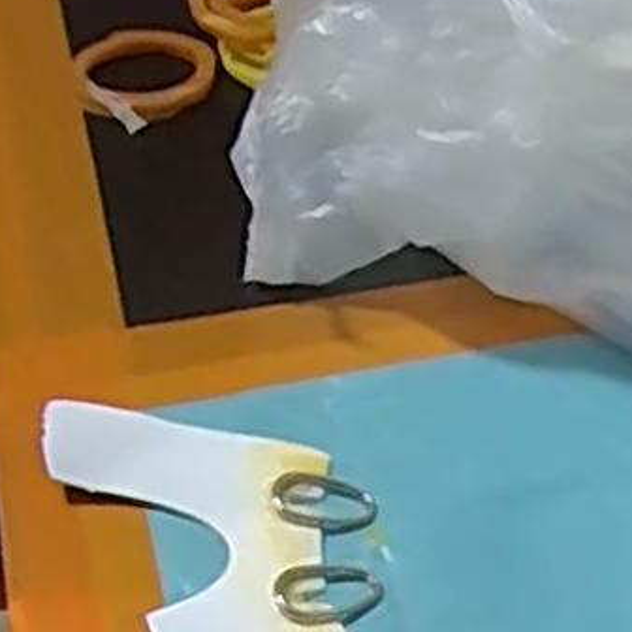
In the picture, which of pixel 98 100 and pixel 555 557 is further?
pixel 98 100

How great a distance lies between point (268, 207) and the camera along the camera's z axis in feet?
1.598

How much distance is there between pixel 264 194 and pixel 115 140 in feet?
0.436

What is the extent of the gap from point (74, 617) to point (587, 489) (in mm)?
174

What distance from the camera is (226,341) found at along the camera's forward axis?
49.6 centimetres

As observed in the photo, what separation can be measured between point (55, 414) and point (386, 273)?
140 millimetres

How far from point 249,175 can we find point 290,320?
56 millimetres

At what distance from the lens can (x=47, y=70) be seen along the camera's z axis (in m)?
0.753

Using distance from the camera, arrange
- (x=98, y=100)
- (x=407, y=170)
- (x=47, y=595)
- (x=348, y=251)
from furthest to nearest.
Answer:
1. (x=98, y=100)
2. (x=348, y=251)
3. (x=407, y=170)
4. (x=47, y=595)

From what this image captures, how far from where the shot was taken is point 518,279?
486 millimetres

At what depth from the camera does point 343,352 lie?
0.487 meters

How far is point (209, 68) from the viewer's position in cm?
62.3

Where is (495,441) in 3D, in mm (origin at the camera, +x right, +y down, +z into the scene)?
(62, 43, 451)

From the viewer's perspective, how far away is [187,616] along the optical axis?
402 mm

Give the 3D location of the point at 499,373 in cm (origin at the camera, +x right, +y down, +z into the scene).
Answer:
(6.7, 2.1, 47.6)

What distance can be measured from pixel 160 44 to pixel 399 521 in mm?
291

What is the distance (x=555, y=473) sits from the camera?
44.5 centimetres

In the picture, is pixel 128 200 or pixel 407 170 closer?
pixel 407 170

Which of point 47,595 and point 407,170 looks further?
point 407,170

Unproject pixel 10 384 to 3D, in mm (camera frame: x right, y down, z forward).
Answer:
(-107, 24, 468)

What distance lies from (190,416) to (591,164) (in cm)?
16.3

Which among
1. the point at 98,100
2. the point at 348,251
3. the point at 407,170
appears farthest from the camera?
the point at 98,100

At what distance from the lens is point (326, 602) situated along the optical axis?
0.406m
